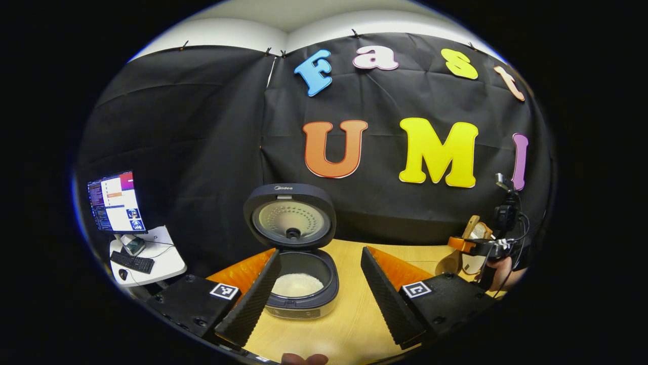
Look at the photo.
[request] I'd like the distance from the camera to point (x=291, y=251).
[reply] Close to 41.2 centimeters.
[request] If I'm looking through this camera, how far away is point (x=269, y=79)?
[reply] Roughly 79.6 centimeters from the viewpoint.
[request] Which has the lower depth value, point (x=341, y=85) or point (x=390, y=298)?
[reply] Point (x=390, y=298), by the look of it.
[request] I want to know how far point (x=295, y=216) is from the camera.
[reply] Roughly 36.6 centimeters from the viewpoint.
[request] Report the depth value at point (x=417, y=275).
[reply] It's about 8.1 centimeters away.
[request] What distance is point (x=337, y=283) from the camera at?
[reply] Close to 29.7 centimeters.
[request] Between point (x=341, y=85) and point (x=291, y=251), how far is it?
[reply] I get 80.1 centimeters.
